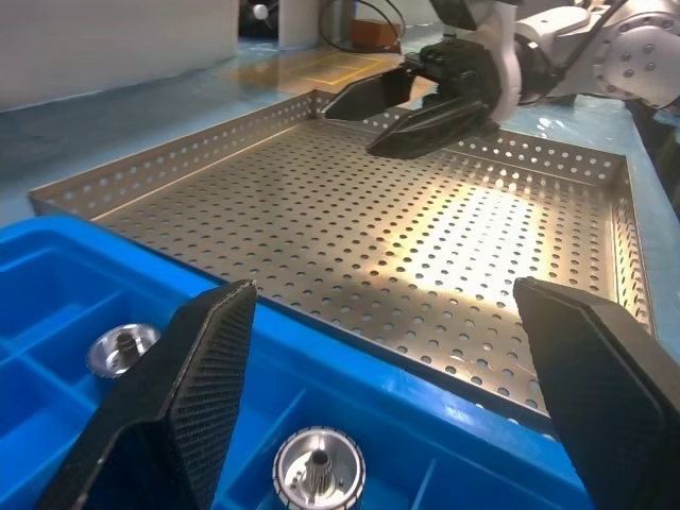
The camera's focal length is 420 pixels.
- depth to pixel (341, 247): 32.8 cm
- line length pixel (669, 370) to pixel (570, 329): 1.8 cm
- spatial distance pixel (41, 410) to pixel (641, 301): 33.4 cm
